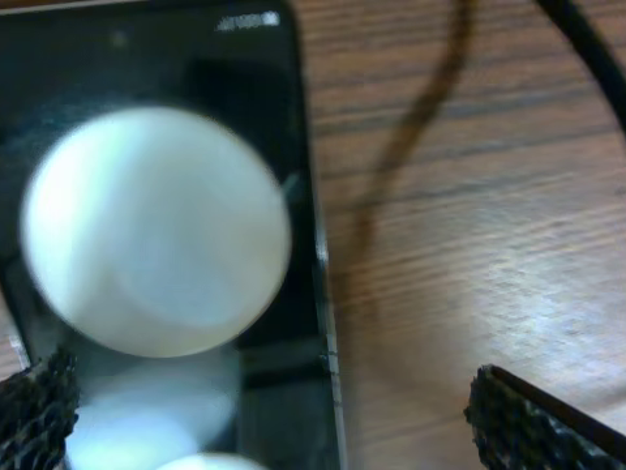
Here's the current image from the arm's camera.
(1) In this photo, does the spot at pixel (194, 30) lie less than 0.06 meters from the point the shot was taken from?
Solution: No.
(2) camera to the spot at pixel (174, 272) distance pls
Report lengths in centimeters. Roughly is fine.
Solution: 10 centimeters.
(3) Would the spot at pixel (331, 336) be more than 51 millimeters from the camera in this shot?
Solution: Yes.
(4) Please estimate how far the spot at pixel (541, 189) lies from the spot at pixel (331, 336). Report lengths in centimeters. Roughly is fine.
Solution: 7 centimeters.
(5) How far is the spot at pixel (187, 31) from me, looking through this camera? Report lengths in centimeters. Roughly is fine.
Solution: 9 centimeters.
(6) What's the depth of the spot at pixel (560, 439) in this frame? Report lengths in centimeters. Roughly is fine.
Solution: 7 centimeters.
